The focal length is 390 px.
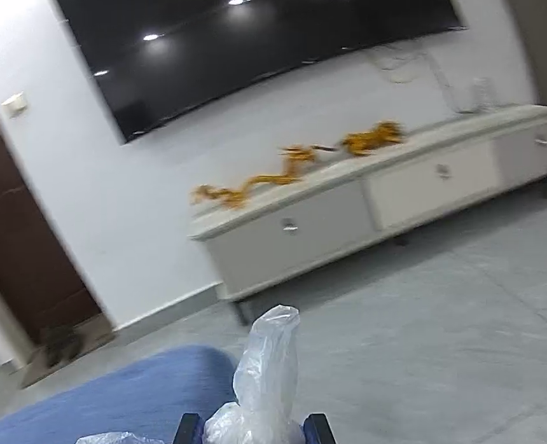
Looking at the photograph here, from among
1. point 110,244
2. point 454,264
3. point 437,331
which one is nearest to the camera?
point 437,331

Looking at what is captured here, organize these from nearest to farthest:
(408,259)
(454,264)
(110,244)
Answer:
(454,264), (408,259), (110,244)

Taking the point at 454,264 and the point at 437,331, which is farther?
the point at 454,264

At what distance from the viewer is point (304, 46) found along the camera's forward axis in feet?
4.80

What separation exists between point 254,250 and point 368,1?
115.8 cm

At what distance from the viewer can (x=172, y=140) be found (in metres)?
1.56

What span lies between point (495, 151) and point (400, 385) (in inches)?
42.57

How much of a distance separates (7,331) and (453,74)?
296.2 cm

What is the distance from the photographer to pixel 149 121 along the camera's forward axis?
145.3cm

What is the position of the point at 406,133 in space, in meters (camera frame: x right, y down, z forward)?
(0.574, -0.415, 1.640)

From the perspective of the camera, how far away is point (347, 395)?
92.5 centimetres

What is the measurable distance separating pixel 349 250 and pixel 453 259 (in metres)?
0.40

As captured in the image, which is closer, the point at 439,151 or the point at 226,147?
the point at 439,151

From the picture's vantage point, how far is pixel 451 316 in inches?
41.88

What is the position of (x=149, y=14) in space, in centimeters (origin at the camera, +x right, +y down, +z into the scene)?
(-45.4, -85.2, 134.6)

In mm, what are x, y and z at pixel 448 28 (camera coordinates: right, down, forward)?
(766, -920, 1492)

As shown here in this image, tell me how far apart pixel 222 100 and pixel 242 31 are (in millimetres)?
301

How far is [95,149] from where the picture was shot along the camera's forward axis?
1522 mm

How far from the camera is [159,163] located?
1571 millimetres

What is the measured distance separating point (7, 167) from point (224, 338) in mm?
1778

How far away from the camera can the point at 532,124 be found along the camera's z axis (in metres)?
1.41

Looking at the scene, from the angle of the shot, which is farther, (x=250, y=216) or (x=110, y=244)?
(x=110, y=244)

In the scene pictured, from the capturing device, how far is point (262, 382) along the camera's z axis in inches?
4.14
